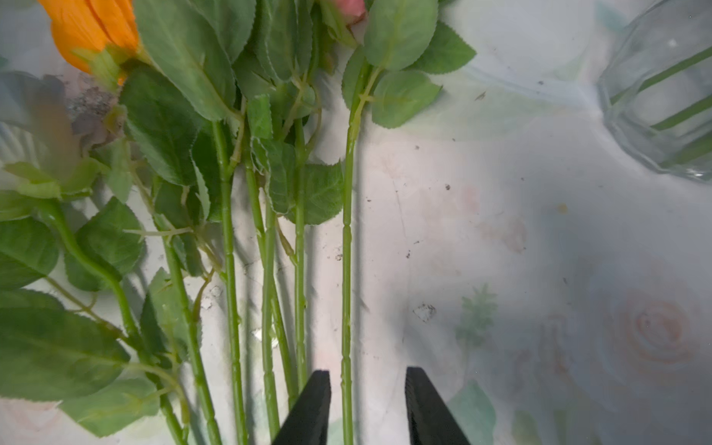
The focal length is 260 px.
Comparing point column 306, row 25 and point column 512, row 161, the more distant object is point column 512, row 161.
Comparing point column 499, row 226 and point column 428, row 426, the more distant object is point column 499, row 226.
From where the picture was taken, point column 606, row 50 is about 18.0cm away.
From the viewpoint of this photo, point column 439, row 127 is 17.1cm away.
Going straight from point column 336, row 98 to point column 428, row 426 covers 17.0cm.
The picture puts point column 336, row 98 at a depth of 17.4cm.
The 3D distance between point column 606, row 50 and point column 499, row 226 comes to 14.3cm.
